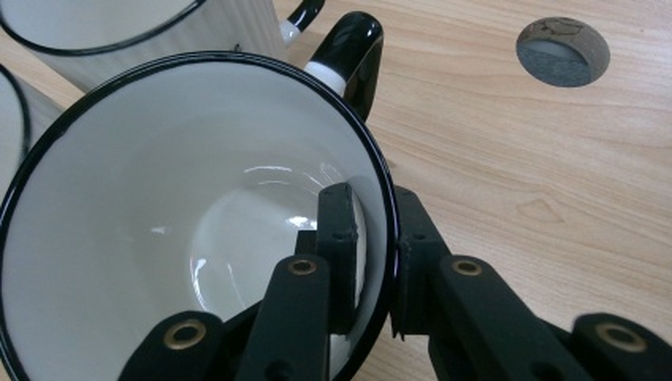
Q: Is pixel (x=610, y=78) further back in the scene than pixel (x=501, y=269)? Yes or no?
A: Yes
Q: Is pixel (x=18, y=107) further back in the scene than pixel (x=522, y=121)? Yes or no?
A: No
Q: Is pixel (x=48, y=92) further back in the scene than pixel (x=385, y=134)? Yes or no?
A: Yes
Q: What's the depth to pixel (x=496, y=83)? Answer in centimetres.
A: 19.3 centimeters
